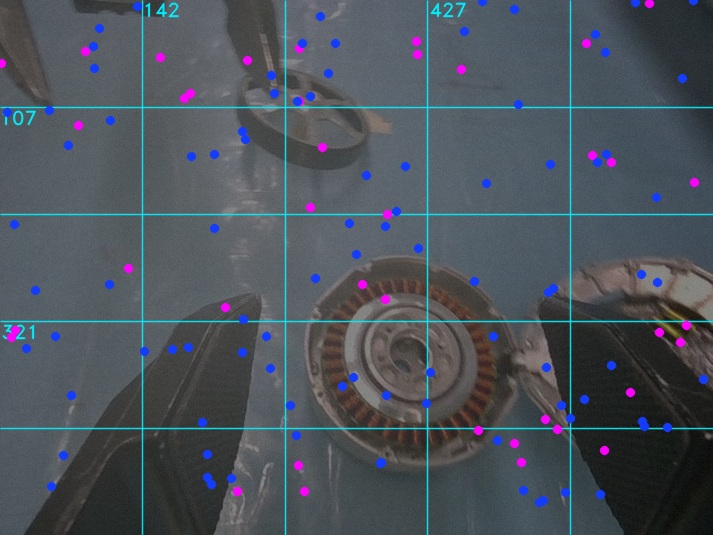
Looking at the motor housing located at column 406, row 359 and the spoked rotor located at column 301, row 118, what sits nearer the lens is the motor housing.
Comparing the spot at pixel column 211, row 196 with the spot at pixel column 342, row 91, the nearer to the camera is the spot at pixel column 211, row 196.
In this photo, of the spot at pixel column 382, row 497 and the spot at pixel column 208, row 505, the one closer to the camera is the spot at pixel column 208, row 505.
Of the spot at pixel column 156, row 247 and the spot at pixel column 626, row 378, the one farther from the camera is the spot at pixel column 156, row 247.
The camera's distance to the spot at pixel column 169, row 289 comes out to 227 mm.
